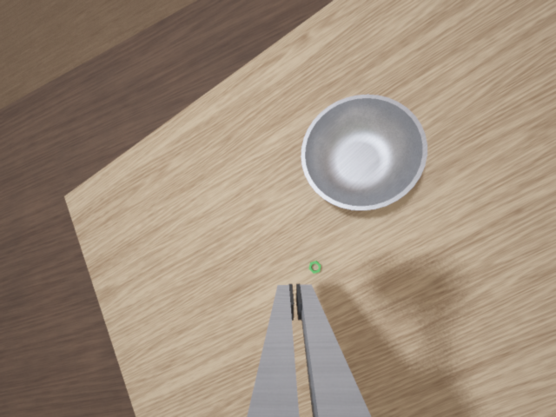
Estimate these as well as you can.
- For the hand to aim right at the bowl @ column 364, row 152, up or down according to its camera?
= up
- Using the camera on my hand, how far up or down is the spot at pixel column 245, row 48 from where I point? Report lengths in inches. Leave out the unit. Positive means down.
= -5.8
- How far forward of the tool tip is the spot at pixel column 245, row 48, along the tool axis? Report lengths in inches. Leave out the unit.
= 7.9
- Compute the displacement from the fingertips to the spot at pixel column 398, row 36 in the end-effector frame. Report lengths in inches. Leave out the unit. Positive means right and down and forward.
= +4.0, -5.9, +6.2
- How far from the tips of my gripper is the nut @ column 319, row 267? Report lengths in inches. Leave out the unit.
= 2.8
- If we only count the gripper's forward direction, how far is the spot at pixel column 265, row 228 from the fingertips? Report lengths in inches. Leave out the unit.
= 3.6
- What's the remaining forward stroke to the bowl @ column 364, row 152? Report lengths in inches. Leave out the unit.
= 4.1
